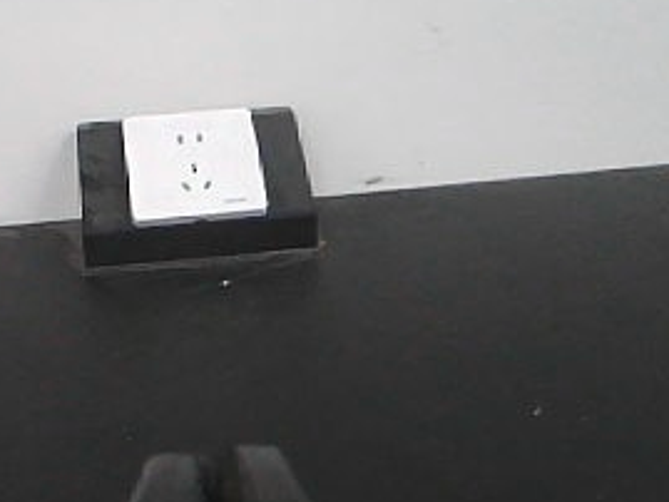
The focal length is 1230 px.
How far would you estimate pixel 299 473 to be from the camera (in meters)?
0.530

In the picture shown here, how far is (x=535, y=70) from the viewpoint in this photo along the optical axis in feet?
2.764

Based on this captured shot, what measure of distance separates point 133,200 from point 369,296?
16.0 cm

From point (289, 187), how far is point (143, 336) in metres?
0.161

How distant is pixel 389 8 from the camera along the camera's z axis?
2.640 feet

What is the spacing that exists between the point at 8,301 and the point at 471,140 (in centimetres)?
34.0

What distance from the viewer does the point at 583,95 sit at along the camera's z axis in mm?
857

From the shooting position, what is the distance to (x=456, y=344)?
64.0cm

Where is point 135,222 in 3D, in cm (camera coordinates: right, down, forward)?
(-12.0, -1.7, 73.2)

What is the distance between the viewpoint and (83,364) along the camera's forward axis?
62.4cm

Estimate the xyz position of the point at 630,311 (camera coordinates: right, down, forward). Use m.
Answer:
(0.156, 0.032, 0.672)

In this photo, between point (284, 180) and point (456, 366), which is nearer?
point (456, 366)

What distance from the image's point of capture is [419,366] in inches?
24.31

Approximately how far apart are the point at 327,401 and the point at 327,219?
236 mm

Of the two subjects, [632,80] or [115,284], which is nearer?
[115,284]

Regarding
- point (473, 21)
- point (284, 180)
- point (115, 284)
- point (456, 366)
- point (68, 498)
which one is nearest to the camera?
point (68, 498)

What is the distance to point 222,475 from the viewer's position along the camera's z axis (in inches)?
4.94

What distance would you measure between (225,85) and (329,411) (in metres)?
0.298

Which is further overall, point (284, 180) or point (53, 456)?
point (284, 180)

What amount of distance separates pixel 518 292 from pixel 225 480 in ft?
1.941

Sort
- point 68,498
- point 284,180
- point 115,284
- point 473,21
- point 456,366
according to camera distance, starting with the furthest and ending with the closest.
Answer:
point 473,21 → point 284,180 → point 115,284 → point 456,366 → point 68,498

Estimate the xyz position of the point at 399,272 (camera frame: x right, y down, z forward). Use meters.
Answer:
(0.037, 0.012, 0.726)

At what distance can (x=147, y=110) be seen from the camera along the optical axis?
2.618 feet
